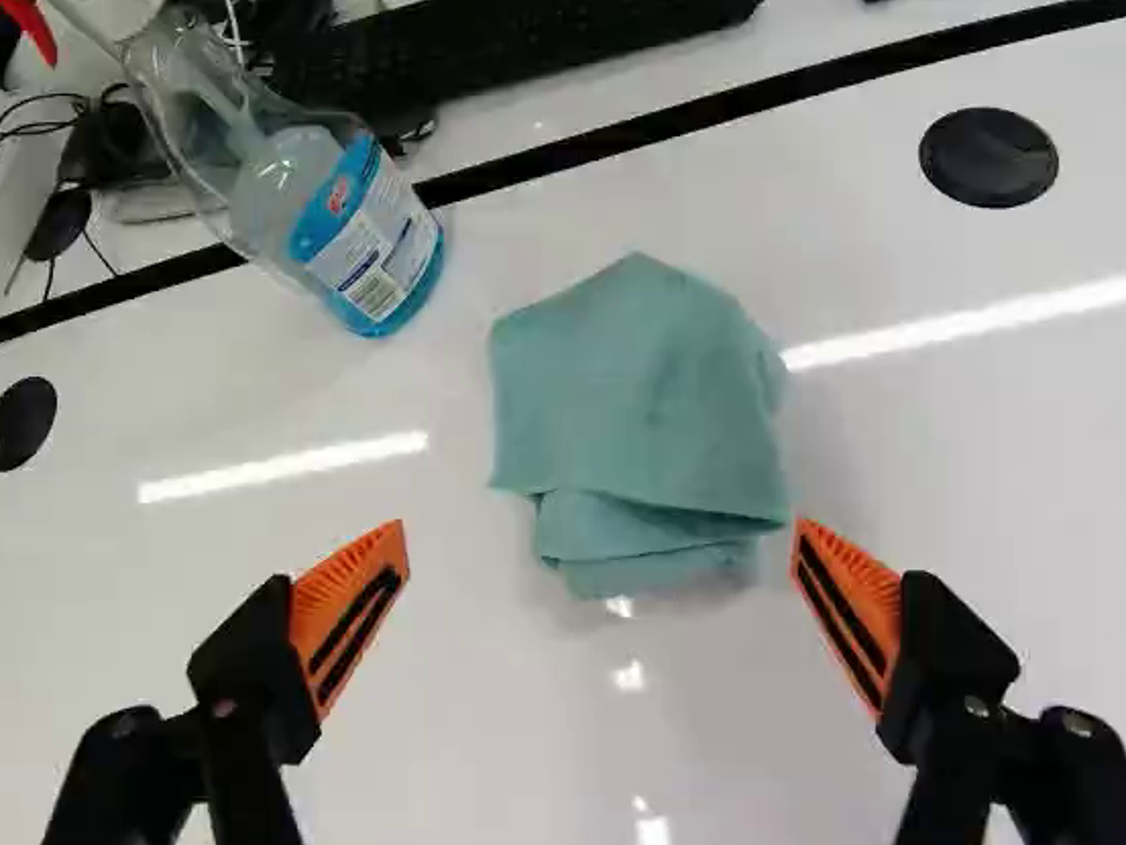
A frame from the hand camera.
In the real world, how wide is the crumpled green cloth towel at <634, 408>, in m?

Around 0.183 m across.

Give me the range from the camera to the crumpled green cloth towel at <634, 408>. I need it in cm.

About 27.4 cm from the camera.

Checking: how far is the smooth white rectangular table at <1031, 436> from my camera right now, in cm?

28.7 cm.

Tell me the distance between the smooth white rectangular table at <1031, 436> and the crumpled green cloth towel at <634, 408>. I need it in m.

About 0.239 m.

